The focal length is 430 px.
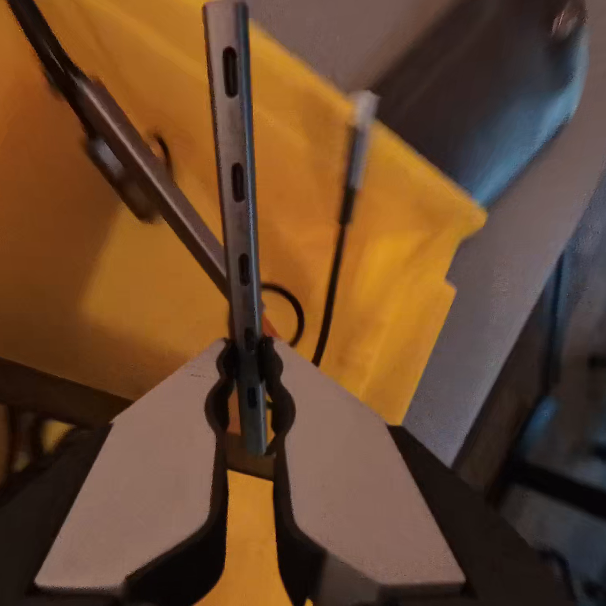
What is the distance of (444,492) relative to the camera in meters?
0.078

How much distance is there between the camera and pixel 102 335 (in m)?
0.222

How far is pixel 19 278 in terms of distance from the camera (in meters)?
0.205

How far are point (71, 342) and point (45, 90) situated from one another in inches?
4.69

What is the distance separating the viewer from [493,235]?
354mm

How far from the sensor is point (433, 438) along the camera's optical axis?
335 millimetres

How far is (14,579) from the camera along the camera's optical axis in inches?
2.06

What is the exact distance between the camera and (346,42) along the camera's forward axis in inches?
11.67

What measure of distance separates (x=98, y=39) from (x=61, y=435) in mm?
178

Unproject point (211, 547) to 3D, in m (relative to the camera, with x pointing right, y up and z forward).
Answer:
(-0.015, -0.040, 0.063)

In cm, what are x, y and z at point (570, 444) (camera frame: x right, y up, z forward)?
(95.3, -53.6, 162.1)

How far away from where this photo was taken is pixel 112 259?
226 millimetres

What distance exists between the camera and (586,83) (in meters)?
0.390

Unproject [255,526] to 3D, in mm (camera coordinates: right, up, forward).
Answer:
(-29, -132, 231)
